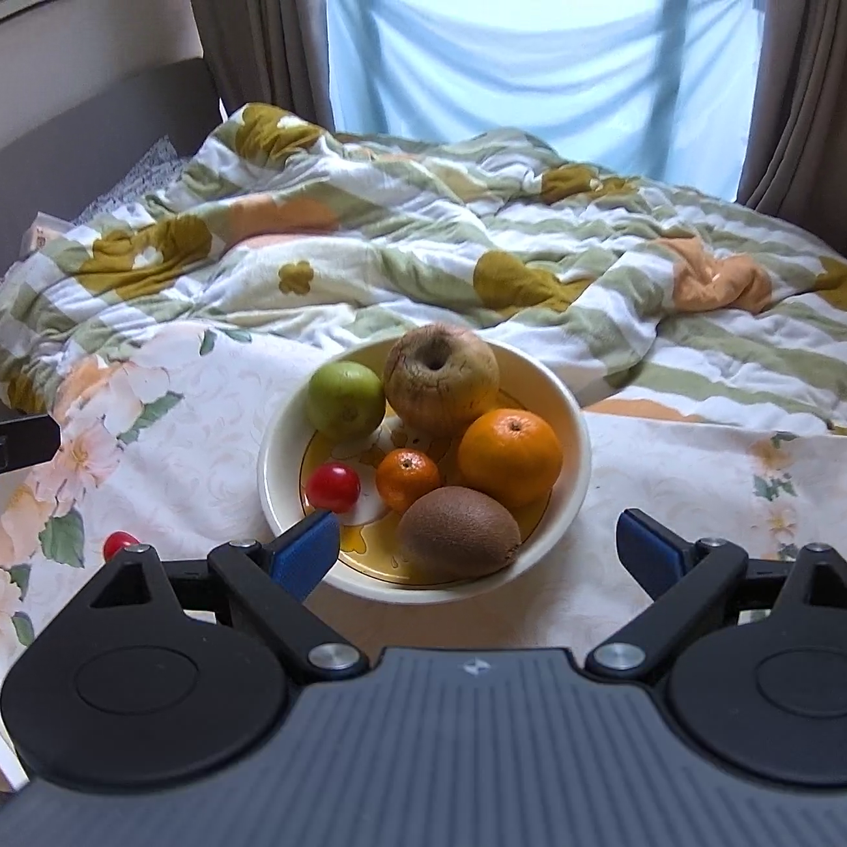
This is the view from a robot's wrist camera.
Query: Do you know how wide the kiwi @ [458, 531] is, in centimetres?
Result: Approximately 6.2cm.
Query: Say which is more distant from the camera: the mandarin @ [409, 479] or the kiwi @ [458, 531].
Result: The mandarin.
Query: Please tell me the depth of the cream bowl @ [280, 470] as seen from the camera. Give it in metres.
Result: Approximately 0.280m.
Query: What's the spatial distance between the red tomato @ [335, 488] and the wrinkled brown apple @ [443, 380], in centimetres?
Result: Approximately 8.7cm.
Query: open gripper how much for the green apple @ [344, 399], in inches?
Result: Approximately 2.1in.
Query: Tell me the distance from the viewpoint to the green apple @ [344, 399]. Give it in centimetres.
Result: Approximately 28.9cm.
